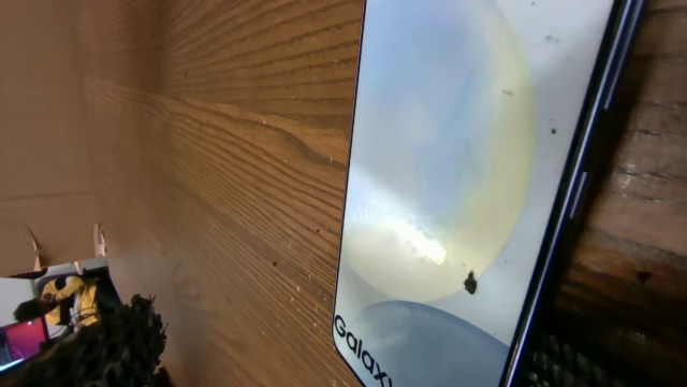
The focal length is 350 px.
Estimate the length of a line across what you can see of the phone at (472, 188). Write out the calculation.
True size ~ 7.0 cm
Edge pixels: (348, 176), (577, 200)
Size in pixels = sqrt((577 - 348)**2 + (200 - 176)**2) = 230 px
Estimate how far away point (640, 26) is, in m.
0.07
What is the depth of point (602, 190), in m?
0.08
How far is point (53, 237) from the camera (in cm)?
68.6
